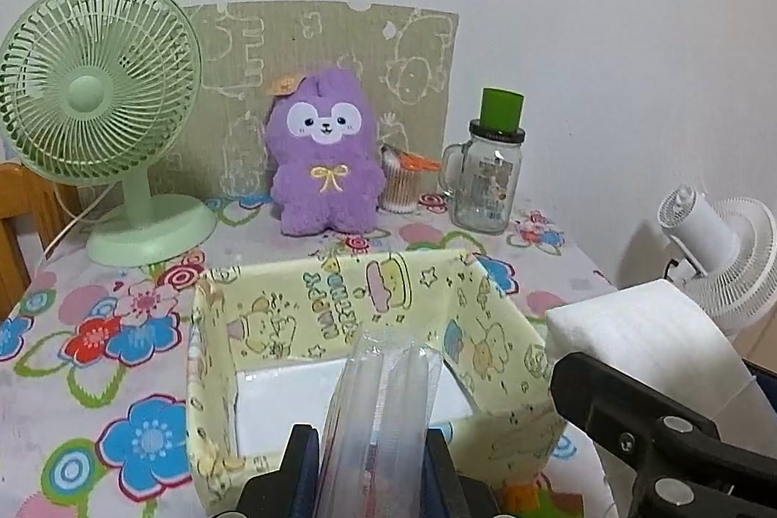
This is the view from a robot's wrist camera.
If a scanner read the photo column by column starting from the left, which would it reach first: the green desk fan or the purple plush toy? the green desk fan
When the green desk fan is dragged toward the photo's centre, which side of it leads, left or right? right
